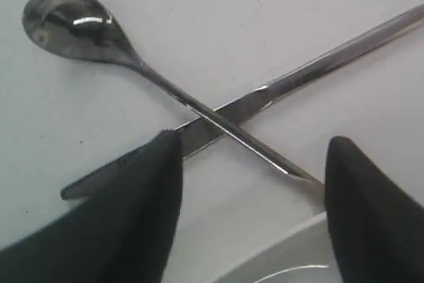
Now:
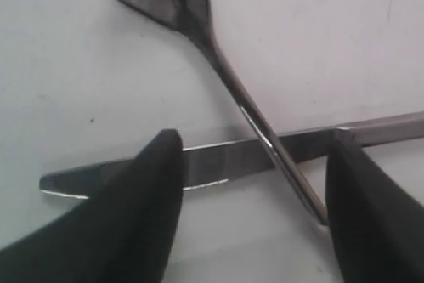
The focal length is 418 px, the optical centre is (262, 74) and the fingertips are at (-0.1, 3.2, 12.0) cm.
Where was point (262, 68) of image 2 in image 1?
[183, 67]
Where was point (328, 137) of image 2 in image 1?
[253, 99]
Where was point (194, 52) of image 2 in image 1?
[130, 73]
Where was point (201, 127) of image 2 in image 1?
[158, 122]
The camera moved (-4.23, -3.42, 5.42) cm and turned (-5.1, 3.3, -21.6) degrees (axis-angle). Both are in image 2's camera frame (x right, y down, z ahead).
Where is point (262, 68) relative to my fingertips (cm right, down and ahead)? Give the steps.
Match in image 1: (183, 67)
Lens distortion: small
With the camera's turn undone = (183, 67) rotated by (5.1, -3.3, 21.6) degrees = (173, -4)
Parallax in x = 173 − 262 = -89 px
Pixels from centre = 173 − 262 = -89 px
Depth = (focal length × move right − pixels from centre × move ahead) / parallax = (418 × (-4.23) − (-89) × 5.42) / (-89) = (-1768.14 − (-482.38)) / (-89) = -1285.76 / (-89) = 14.4 cm
Right of the camera = (x − centre x) × depth / focal length = (262 − 262) × 14.4 / 418 = 0.0 cm
Down from the camera = (y − centre y) × depth / focal length = (68 − 74) × 14.4 / 418 = -0.2 cm
Offset = (right, down, depth) − fingertips = (0.0, -0.2, 14.4) − (-0.1, 3.2, 12.0) = (0.1, -3.4, 2.4) cm
Between the fingers? no
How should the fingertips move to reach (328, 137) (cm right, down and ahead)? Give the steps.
Match in image 1: (253, 99)
Lens distortion: small
With the camera's turn undone = (253, 99) rotated by (5.1, -3.3, 21.6) degrees = (228, 53)
Parallax in x = 228 − 328 = -100 px
Pixels from centre = 228 − 262 = -34 px
Depth = (focal length × move right − pixels from centre × move ahead) / parallax = (418 × (-4.23) − (-34) × 5.42) / (-100) = (-1768.14 − (-184.28)) / (-100) = -1583.86 / (-100) = 15.8 cm
Right of the camera = (x − centre x) × depth / focal length = (328 − 262) × 15.8 / 418 = 2.5 cm
Down from the camera = (y − centre y) × depth / focal length = (137 − 74) × 15.8 / 418 = 2.4 cm
Offset = (right, down, depth) − fingertips = (2.5, 2.4, 15.8) − (-0.1, 3.2, 12.0) = (2.6, -0.8, 3.8) cm
Between the fingers? no
